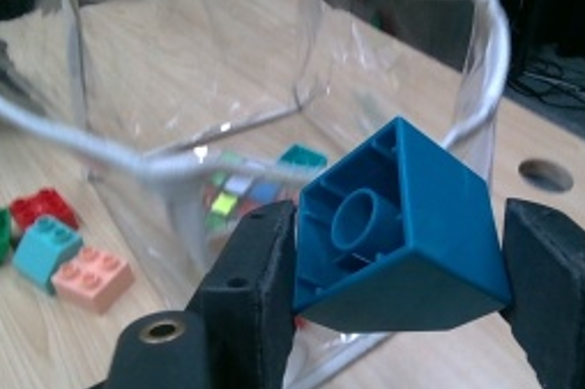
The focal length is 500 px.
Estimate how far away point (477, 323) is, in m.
0.329
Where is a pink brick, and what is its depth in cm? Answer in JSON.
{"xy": [93, 277], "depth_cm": 29.8}
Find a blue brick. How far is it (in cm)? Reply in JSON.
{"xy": [49, 247], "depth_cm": 30.3}
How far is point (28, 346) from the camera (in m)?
0.284
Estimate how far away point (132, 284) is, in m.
0.323
